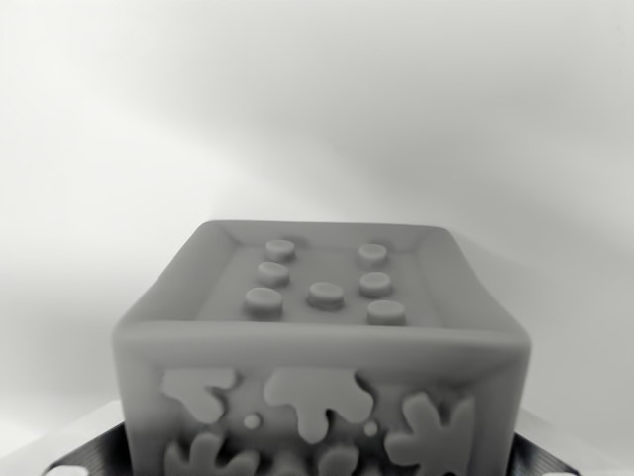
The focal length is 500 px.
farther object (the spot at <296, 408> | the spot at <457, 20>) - the spot at <457, 20>
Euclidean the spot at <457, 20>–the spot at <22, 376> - 13.4 centimeters
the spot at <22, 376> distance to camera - 12.9 centimeters
